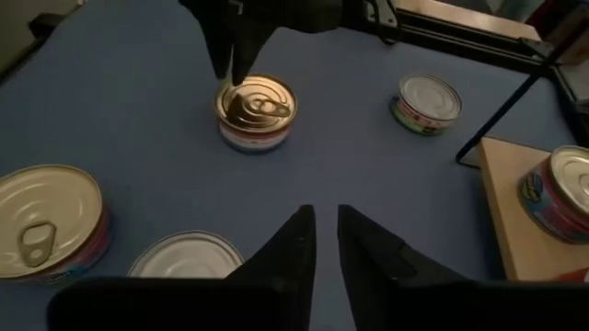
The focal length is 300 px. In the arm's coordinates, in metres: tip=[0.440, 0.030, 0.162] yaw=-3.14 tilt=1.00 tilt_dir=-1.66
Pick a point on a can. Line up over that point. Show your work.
Can: pixel (254, 105)
Going straight down, the gripper lands at: (279, 311)
Offset right in the picture ~ -0.037 m
Offset up in the picture ~ 0.186 m
Picture right, in the arm's axes = (cos(yaw), sin(yaw)) = (cos(-3.14), sin(-3.14)) = (-1.000, -0.002)
Picture up, in the arm's axes = (-sin(yaw), cos(yaw)) = (0.002, -1.000)
Move = offset right * picture right + offset up * picture up = -0.037 * (-1.000, -0.002) + 0.186 * (0.002, -1.000) = (0.037, -0.186) m
Target = tip + move = (0.440, 0.030) + (0.037, -0.186) = (0.477, -0.156) m
Distance to move = sqrt(0.037**2 + (-0.186)**2) = 0.190 m
Lined up before moving (within 0.02 m)? 0.190 >= 0.02, so no
